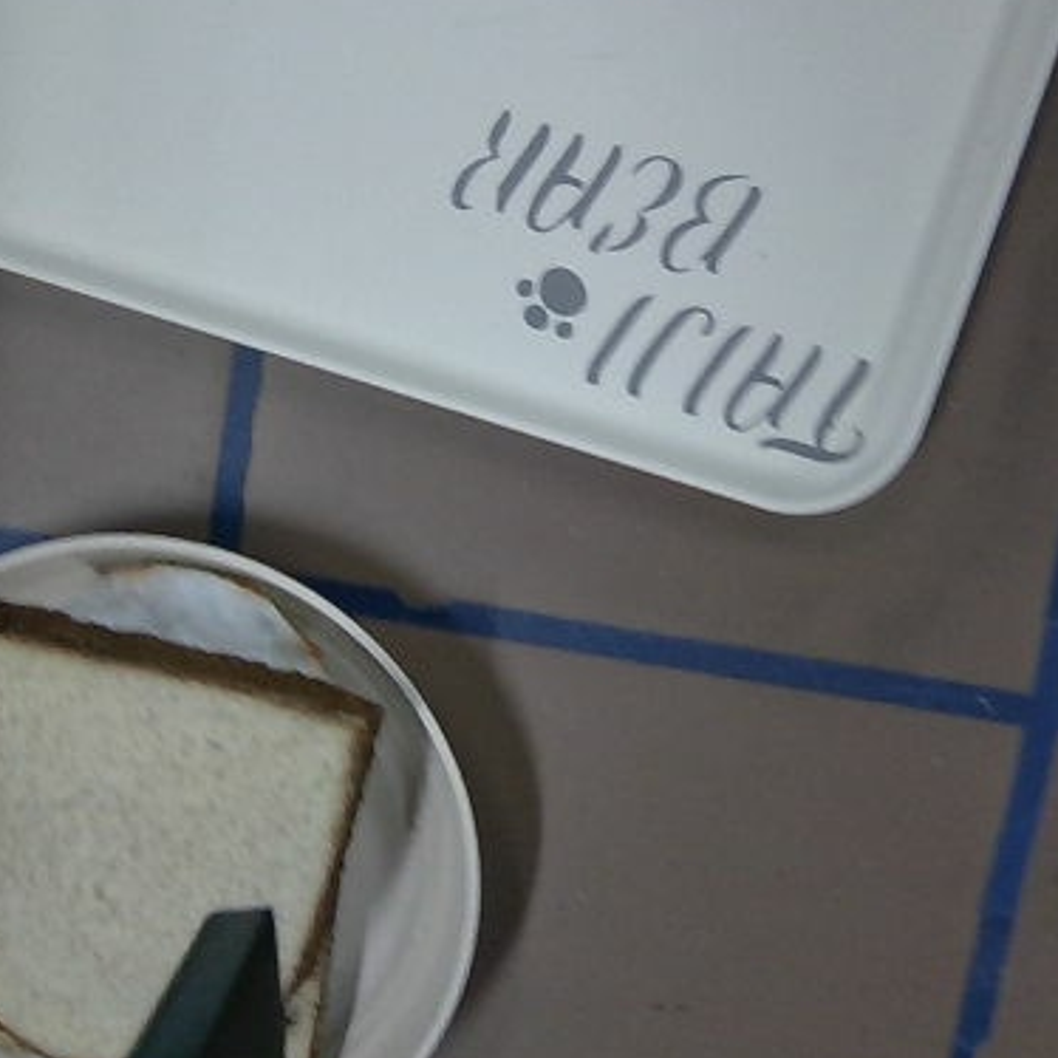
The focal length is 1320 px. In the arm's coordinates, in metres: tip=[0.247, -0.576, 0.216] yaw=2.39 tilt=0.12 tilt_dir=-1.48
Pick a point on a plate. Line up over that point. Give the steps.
Plate: pixel (589, 117)
Spot straight below the gripper: (686, 629)
Offset right in the image ≈ -0.024 m
Offset up in the image ≈ 0.147 m
Image right, in the arm's axes = (cos(yaw), sin(yaw)) = (cos(2.39), sin(2.39)) = (-0.731, 0.683)
Image up, in the arm's axes = (-sin(yaw), cos(yaw)) = (-0.683, -0.731)
Move = offset right × image right + offset up × image up = -0.024 × (-0.731, 0.683) + 0.147 × (-0.683, -0.731) = (-0.083, -0.124) m
Target = tip + move = (0.247, -0.576) + (-0.083, -0.124) = (0.164, -0.700) m
Distance to move = √((-0.083)² + (-0.124)²) = 0.149 m
Already lined up (within 0.02 m)? 0.149 ≥ 0.02, so no
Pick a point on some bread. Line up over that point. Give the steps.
Bread: pixel (157, 785)
Spot straight below the gripper: (686, 629)
Offset right in the image ≈ -0.145 m
Offset up in the image ≈ -0.035 m
Image right, in the arm's axes = (cos(yaw), sin(yaw)) = (cos(2.39), sin(2.39)) = (-0.731, 0.683)
Image up, in the arm's axes = (-sin(yaw), cos(yaw)) = (-0.683, -0.731)
Move = offset right × image right + offset up × image up = -0.145 × (-0.731, 0.683) + (-0.035) × (-0.683, -0.731) = (0.130, -0.073) m
Target = tip + move = (0.247, -0.576) + (0.130, -0.073) = (0.377, -0.649) m
Distance to move = √(0.130² + (-0.073)²) = 0.149 m
Already lined up (within 0.02 m)? 0.149 ≥ 0.02, so no
